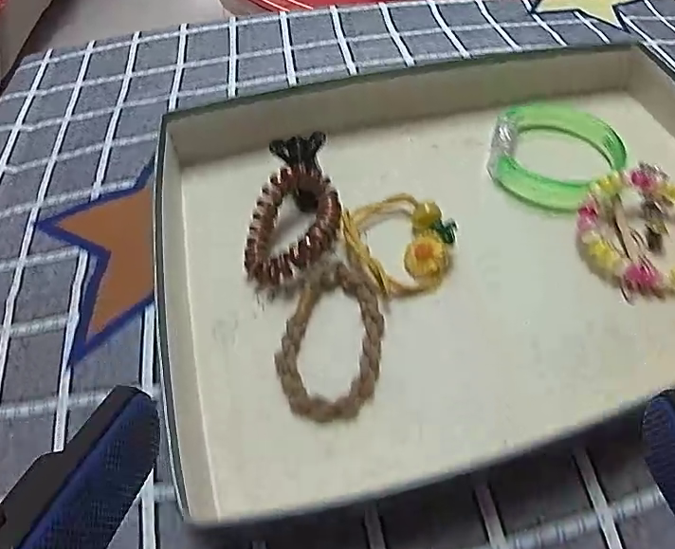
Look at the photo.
### At what distance from the camera does the shallow cream tray at (489, 366) appear?
(A) 14 centimeters (B) 22 centimeters (C) 34 centimeters (D) 54 centimeters
B

### Is distance camera to the flower at (424, 246) smaller than 14 centimeters?
(A) Yes (B) No
B

### I want to know how far the point at (266, 405) is from the camera.
(A) 45 centimeters (B) 22 centimeters
B

### Of the point at (425, 8) and the point at (13, 420), which has the smaller depth?
(A) the point at (425, 8) (B) the point at (13, 420)
B

### Which is at a greater distance from the camera, the point at (83, 257) or the point at (76, 484)?
(A) the point at (76, 484) (B) the point at (83, 257)
B

### What's the as-the-crow-flies distance from the shallow cream tray at (489, 366) to the flower at (424, 246)?
(A) 1 centimeter (B) 3 centimeters (C) 2 centimeters (D) 6 centimeters
D

### Calculate the distance from the point at (425, 8) to the point at (503, 387).
(A) 146 centimeters (B) 69 centimeters (C) 33 centimeters
C

